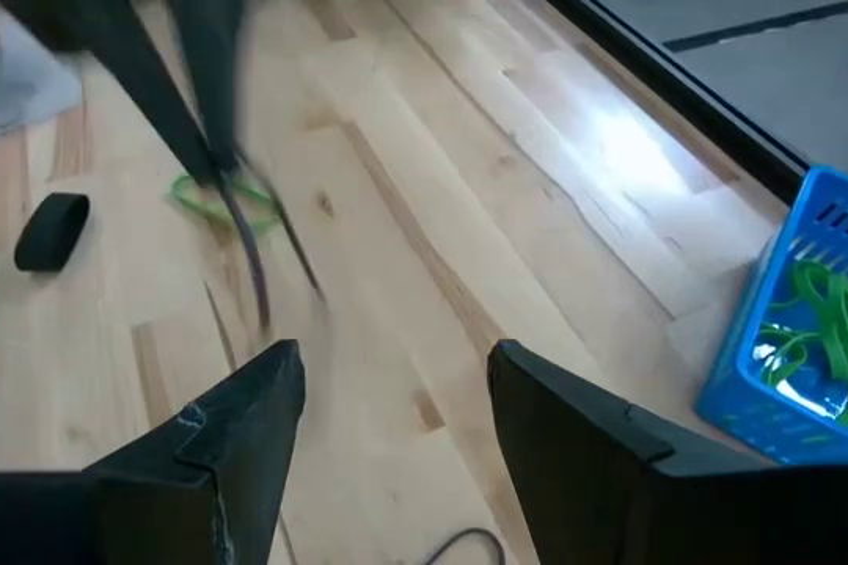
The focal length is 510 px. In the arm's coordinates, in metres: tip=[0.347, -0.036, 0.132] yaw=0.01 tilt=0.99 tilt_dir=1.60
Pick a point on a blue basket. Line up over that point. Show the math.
Blue basket: pixel (800, 437)
Going straight down, the gripper lands at: (386, 509)
Gap right in the picture ~ 0.165 m
Gap up in the picture ~ 0.019 m
Picture right, in the arm's axes = (cos(yaw), sin(yaw)) = (cos(0.01), sin(0.01)) = (1.000, 0.010)
Picture up, in the arm's axes = (-sin(yaw), cos(yaw)) = (-0.010, 1.000)
Move = gap right * picture right + gap up * picture up = 0.165 * (1.000, 0.010) + 0.019 * (-0.010, 1.000) = (0.165, 0.021) m
New position = tip + move = (0.347, -0.036) + (0.165, 0.021) = (0.512, -0.015) m
Length of the move = sqrt(0.165**2 + 0.021**2) = 0.166 m
Lined up already (within 0.02 m)? 0.166 >= 0.02, so no
